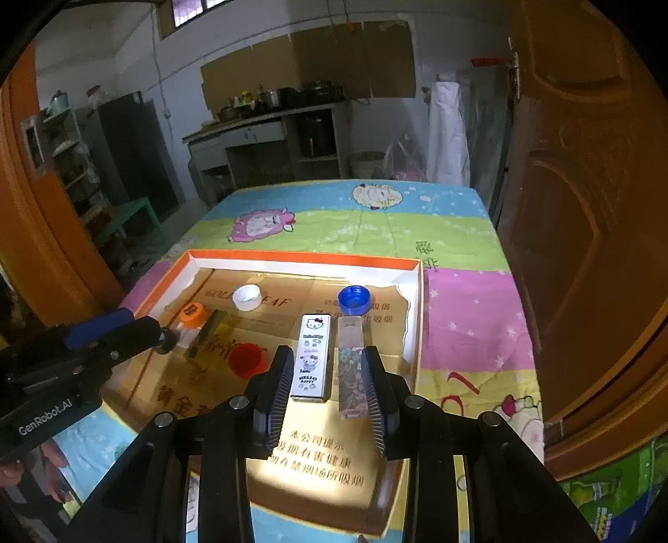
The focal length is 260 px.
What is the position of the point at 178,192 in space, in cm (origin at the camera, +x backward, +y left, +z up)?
(-243.2, 171.5, 105.9)

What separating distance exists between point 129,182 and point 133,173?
0.334 feet

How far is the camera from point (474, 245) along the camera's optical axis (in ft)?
0.98

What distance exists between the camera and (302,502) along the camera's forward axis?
12.8cm

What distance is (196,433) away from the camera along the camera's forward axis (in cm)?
6.4

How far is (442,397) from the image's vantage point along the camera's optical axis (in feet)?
0.56

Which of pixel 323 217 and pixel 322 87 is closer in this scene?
pixel 323 217

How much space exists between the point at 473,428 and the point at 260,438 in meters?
0.07

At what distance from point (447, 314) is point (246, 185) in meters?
1.97

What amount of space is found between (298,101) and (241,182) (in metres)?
0.79

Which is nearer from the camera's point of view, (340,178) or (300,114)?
(300,114)

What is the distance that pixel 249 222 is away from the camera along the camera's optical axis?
1.385 feet

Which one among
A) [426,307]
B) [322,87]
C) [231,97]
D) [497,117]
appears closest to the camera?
[426,307]

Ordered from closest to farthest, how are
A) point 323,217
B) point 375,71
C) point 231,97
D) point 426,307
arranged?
point 426,307 → point 323,217 → point 375,71 → point 231,97

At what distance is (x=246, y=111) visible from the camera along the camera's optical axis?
137.4cm

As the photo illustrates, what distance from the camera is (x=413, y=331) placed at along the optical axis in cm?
20.9

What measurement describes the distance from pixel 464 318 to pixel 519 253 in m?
0.73

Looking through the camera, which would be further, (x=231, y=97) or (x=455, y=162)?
(x=231, y=97)

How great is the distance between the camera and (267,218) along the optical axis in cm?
41.8

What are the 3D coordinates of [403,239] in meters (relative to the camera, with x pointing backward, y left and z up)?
(-0.323, -0.097, 0.061)

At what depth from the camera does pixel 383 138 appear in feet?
5.61

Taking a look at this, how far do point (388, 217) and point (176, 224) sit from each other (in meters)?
2.35

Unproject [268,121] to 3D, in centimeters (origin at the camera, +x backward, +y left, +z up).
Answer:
(-138.7, 39.2, 106.1)
